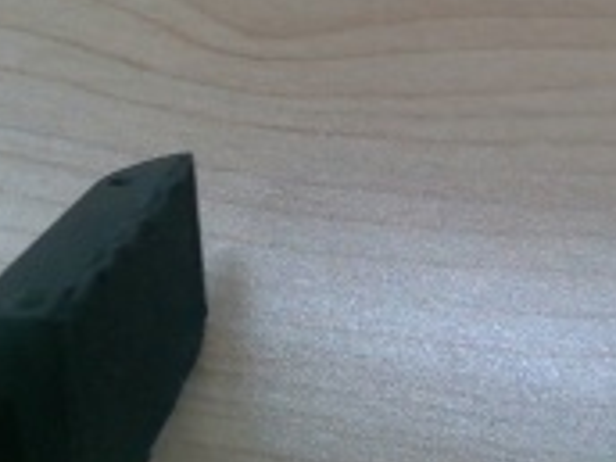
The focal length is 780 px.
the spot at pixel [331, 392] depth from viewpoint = 10 centimeters
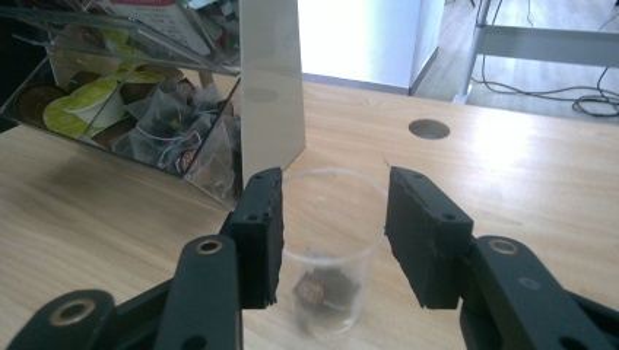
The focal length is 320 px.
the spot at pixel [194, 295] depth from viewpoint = 6 centimeters
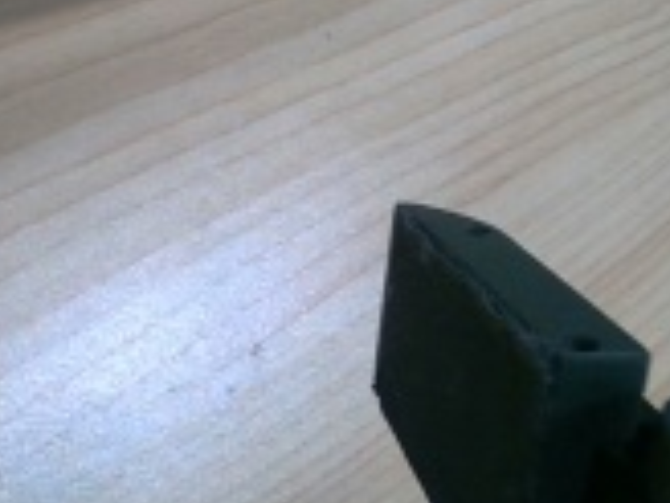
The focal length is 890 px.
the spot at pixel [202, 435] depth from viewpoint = 14 centimeters
